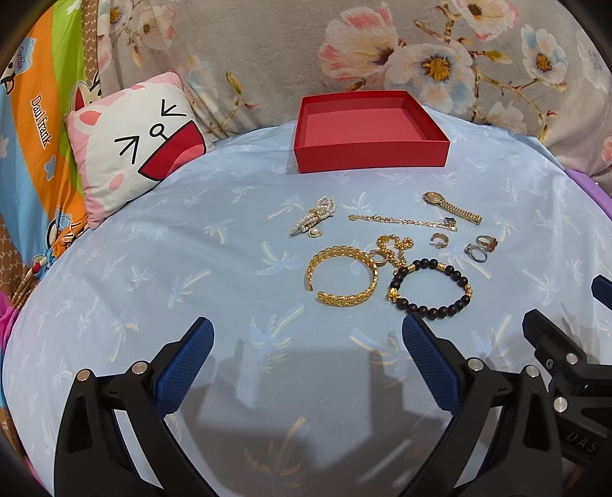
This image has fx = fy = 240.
1. Which of pixel (x=179, y=117) and pixel (x=166, y=275) is the camera farther from?
(A) pixel (x=166, y=275)
(B) pixel (x=179, y=117)
B
2. Pixel (x=259, y=231) and pixel (x=449, y=383): which of them is farther from the lens?
(A) pixel (x=259, y=231)
(B) pixel (x=449, y=383)
A
3. Which one is deeper in the image, pixel (x=151, y=237) or pixel (x=285, y=353)?
(A) pixel (x=285, y=353)
(B) pixel (x=151, y=237)
B
4. Distance of pixel (x=303, y=113) from the lens?
(A) 445 mm
(B) 201 mm
(C) 299 mm
(D) 662 mm
A
5. What is the Euclidean distance between pixel (x=259, y=231) and pixel (x=166, y=275)?
(A) 185 mm
(B) 115 mm
B
6. Measure pixel (x=285, y=353) to pixel (x=449, y=383), straight line.
(A) 53 mm
(B) 26 mm
(C) 108 mm
C
